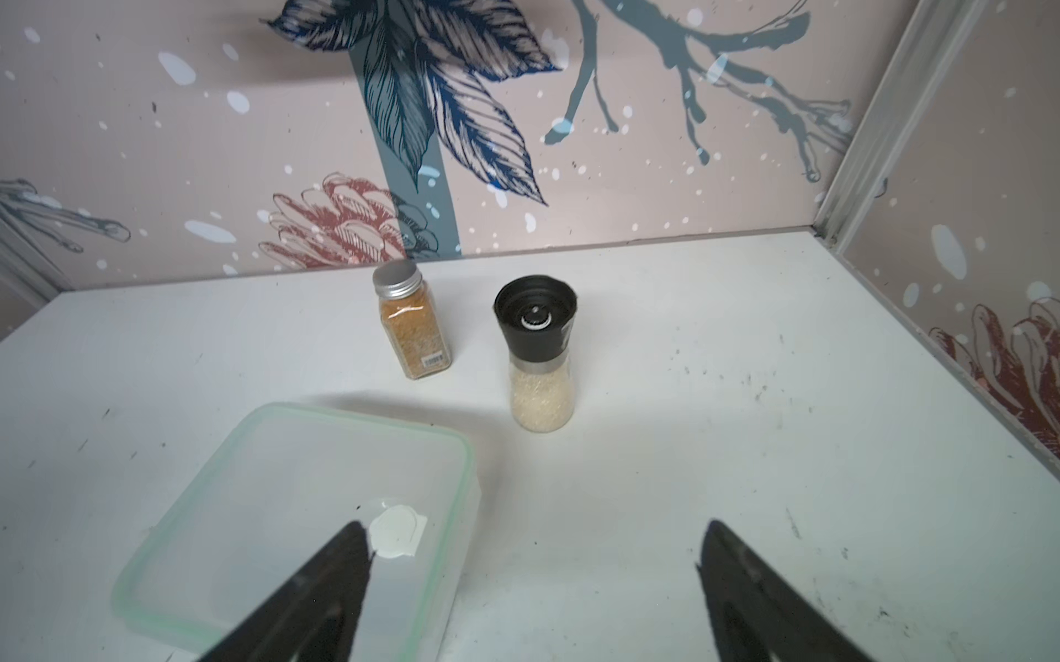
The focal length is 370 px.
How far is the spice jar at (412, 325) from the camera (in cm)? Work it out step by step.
True size ≈ 11.9 cm
Opposite edges: (391, 261), (428, 374)
Size in the image = √((428 − 391)² + (374 − 261)²) = 119 px
Depth = focal length × true size ÷ size in the image = 370 × 11.9 ÷ 119 = 37.0 cm
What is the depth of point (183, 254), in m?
0.633
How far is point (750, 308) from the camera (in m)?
0.479
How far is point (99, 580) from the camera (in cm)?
28.8
